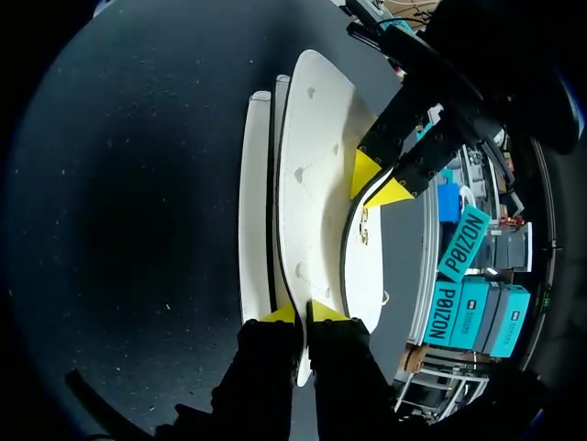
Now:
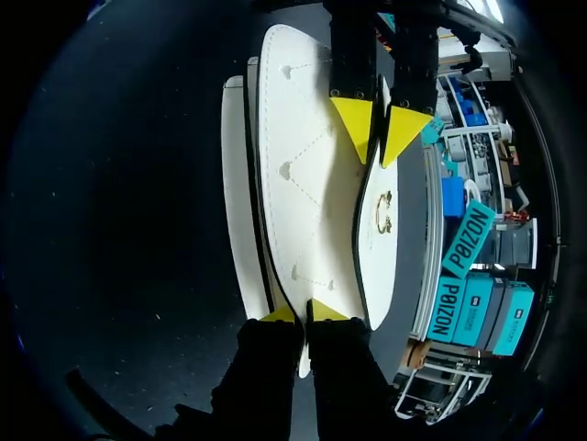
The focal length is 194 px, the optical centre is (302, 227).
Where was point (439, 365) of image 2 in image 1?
[436, 370]
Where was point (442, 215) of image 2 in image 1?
[438, 221]
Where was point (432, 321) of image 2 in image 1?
[428, 325]
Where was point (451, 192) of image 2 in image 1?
[447, 198]
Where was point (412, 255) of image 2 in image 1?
[410, 257]
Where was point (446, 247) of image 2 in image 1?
[441, 252]
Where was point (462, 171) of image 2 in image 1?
[457, 178]
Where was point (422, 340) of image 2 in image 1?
[419, 344]
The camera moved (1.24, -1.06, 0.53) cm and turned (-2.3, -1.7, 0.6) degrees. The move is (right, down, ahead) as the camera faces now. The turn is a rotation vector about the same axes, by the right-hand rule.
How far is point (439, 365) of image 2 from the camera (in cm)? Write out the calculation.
Match in image 1: (436, 370)
Lens distortion: too large to triangulate
Estimated depth ~ 148.9 cm
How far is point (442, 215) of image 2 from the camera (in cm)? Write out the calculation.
Match in image 1: (438, 221)
Lens distortion: too large to triangulate
Estimated depth ~ 73.5 cm
